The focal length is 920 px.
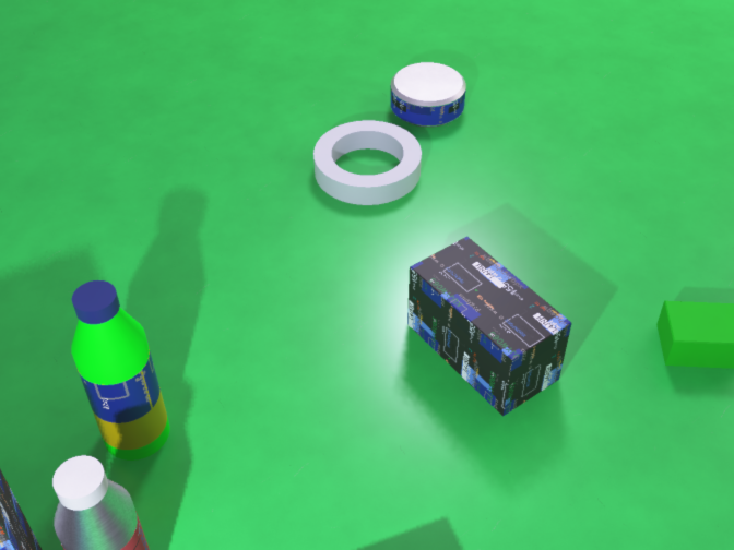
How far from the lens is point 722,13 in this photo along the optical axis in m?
1.209

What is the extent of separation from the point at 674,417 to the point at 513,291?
0.547 feet

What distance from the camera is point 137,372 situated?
66.7 cm

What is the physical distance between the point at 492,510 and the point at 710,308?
0.269m

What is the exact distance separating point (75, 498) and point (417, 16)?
0.847m

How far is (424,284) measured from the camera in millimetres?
768

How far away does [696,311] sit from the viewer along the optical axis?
2.603 feet

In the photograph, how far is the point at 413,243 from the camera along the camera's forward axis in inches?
35.55

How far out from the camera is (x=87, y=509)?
55.8 cm

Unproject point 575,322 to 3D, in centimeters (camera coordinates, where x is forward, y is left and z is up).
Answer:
(82.9, -18.7, -4.3)

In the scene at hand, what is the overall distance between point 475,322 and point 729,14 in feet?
2.363

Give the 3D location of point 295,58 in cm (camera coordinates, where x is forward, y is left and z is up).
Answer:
(114.0, 8.8, 26.7)

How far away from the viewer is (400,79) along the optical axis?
1.043m

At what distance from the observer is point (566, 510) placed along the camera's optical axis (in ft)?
2.283

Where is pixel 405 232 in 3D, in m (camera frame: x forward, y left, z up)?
(0.914, -0.038, 0.042)

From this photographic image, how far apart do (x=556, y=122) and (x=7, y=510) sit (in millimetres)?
725

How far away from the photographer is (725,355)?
2.553ft

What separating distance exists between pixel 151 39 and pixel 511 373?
704mm
